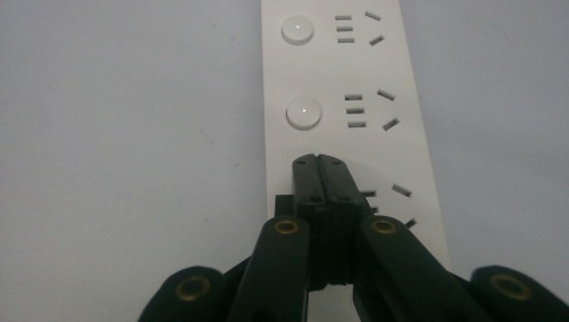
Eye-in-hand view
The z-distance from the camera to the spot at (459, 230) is 5.7 in.
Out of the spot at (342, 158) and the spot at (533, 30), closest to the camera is the spot at (342, 158).
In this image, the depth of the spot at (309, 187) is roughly 3.2 in.
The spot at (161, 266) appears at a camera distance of 5.4 in.
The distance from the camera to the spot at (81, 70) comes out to 6.6 in.
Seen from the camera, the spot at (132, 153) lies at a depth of 6.0 in.
